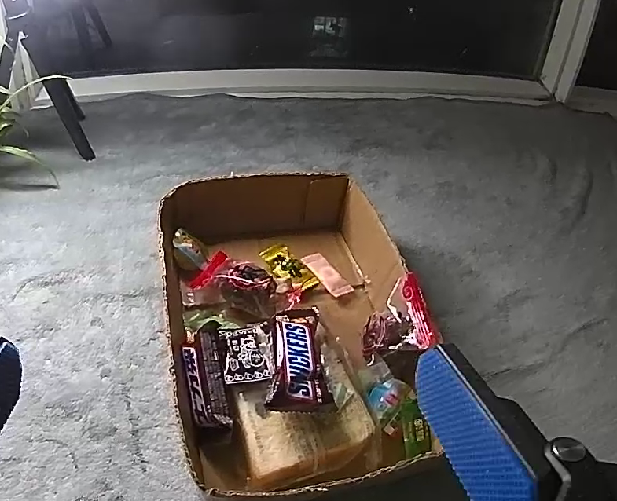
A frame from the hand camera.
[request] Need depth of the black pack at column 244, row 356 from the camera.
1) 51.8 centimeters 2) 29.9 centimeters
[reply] 2) 29.9 centimeters
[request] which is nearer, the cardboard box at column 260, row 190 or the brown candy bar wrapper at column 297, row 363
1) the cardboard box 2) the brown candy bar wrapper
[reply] 2) the brown candy bar wrapper
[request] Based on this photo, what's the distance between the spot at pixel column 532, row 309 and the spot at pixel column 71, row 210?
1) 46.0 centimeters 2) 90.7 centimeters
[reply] 1) 46.0 centimeters
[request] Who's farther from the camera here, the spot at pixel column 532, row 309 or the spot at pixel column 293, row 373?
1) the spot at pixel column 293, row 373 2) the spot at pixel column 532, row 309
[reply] 2) the spot at pixel column 532, row 309
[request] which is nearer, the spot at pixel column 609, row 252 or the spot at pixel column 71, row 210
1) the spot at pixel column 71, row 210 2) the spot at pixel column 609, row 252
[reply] 1) the spot at pixel column 71, row 210
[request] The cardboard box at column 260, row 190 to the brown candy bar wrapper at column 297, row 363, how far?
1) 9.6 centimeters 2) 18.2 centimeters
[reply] 2) 18.2 centimeters
